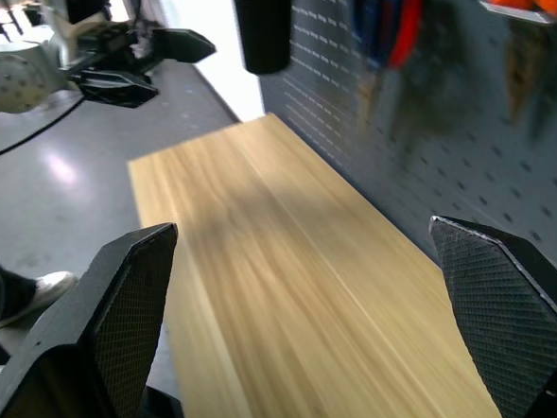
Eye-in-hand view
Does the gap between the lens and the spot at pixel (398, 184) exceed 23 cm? Yes.
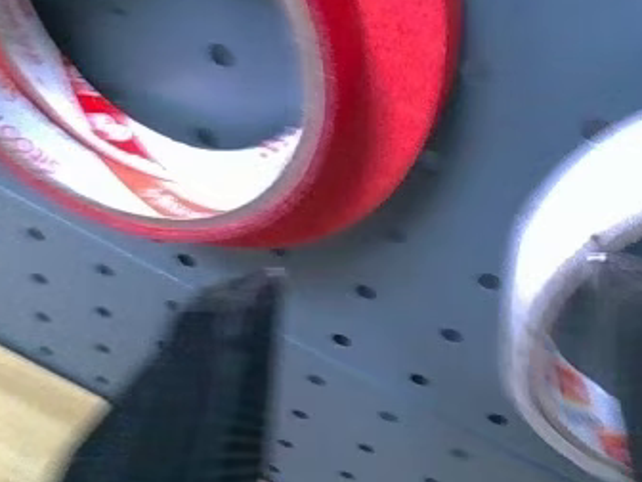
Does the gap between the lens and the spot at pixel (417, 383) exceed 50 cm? No.
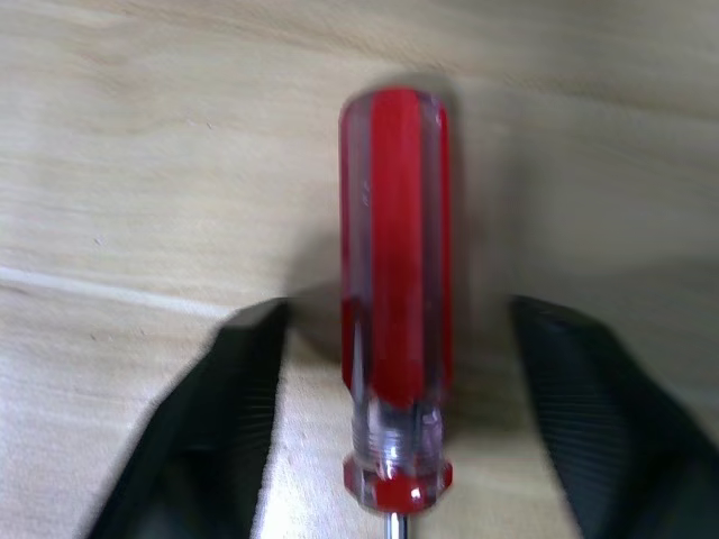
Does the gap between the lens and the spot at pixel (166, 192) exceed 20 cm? No.
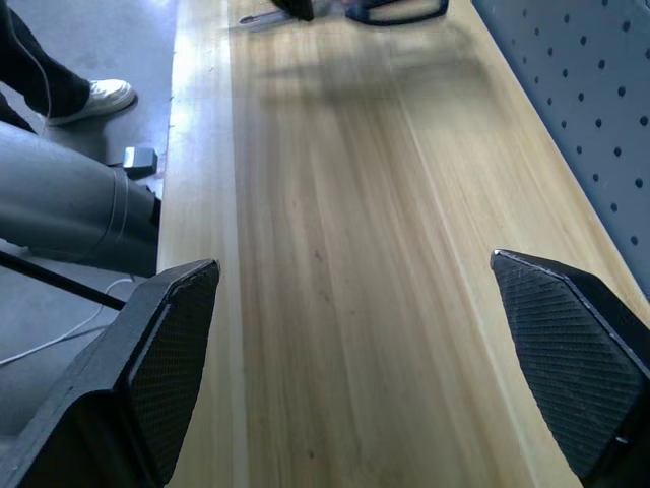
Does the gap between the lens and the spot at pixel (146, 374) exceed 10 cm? No.
